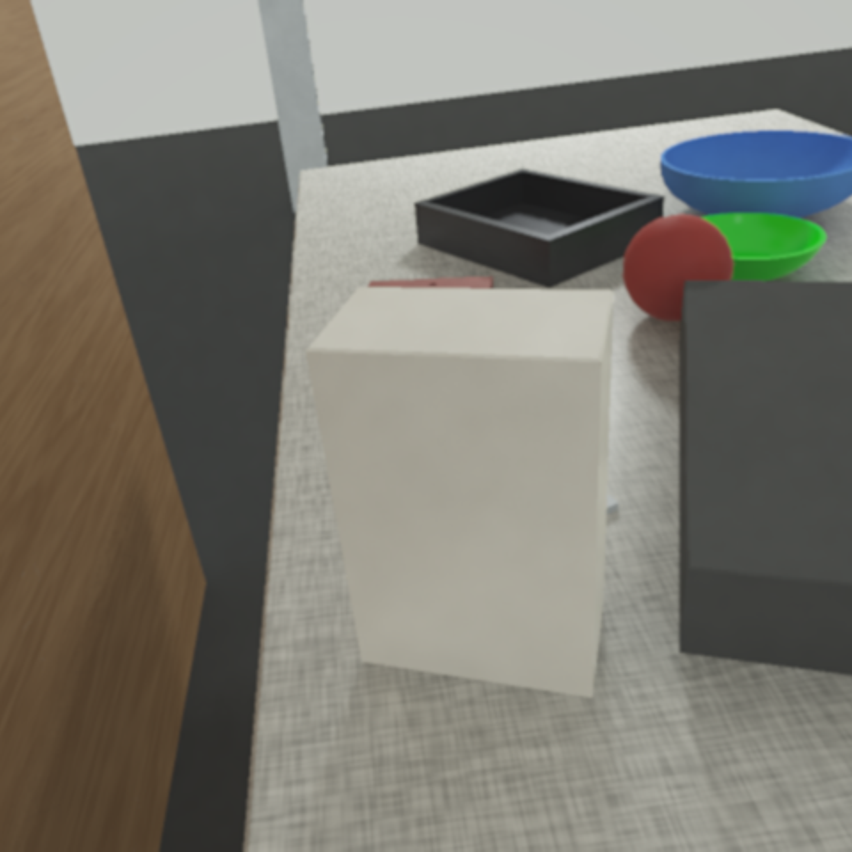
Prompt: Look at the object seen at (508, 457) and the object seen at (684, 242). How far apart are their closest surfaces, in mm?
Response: about 239 mm

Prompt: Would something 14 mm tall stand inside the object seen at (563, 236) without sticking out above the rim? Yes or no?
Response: yes

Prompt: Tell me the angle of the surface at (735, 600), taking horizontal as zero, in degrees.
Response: about 90°

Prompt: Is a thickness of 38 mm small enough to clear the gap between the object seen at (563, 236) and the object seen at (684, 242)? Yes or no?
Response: yes

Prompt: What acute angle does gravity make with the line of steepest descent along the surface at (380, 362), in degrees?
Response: about 1°

